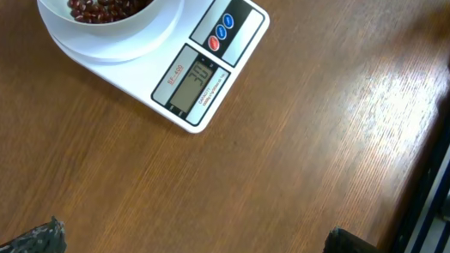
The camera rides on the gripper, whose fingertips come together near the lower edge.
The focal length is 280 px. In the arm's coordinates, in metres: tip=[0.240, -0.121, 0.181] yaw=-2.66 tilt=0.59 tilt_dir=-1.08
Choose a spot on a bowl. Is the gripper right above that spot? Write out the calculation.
Bowl: at (57, 1)
Spot straight below the gripper: (199, 201)
Error right in the picture ~ -0.127 m
Error up in the picture ~ 0.179 m
Picture right, in the arm's axes = (cos(yaw), sin(yaw)) = (cos(-2.66), sin(-2.66)) = (-0.886, -0.463)
Picture up, in the arm's axes = (-sin(yaw), cos(yaw)) = (0.463, -0.886)
Move = error right * picture right + error up * picture up = -0.127 * (-0.886, -0.463) + 0.179 * (0.463, -0.886) = (0.195, -0.100) m
New position = tip + move = (0.240, -0.121) + (0.195, -0.100) = (0.435, -0.221) m
Distance to move = sqrt(0.195**2 + (-0.100)**2) = 0.219 m
Lined up (within 0.02 m)? 0.219 >= 0.02, so no
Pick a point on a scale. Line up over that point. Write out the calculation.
Scale: at (174, 63)
Spot straight below the gripper: (199, 201)
Error right in the picture ~ -0.026 m
Error up in the picture ~ 0.136 m
Picture right, in the arm's axes = (cos(yaw), sin(yaw)) = (cos(-2.66), sin(-2.66)) = (-0.886, -0.463)
Picture up, in the arm's axes = (-sin(yaw), cos(yaw)) = (0.463, -0.886)
Move = error right * picture right + error up * picture up = -0.026 * (-0.886, -0.463) + 0.136 * (0.463, -0.886) = (0.086, -0.108) m
New position = tip + move = (0.240, -0.121) + (0.086, -0.108) = (0.326, -0.229) m
Distance to move = sqrt(0.086**2 + (-0.108)**2) = 0.138 m
Lined up before moving (within 0.02 m)? 0.138 >= 0.02, so no
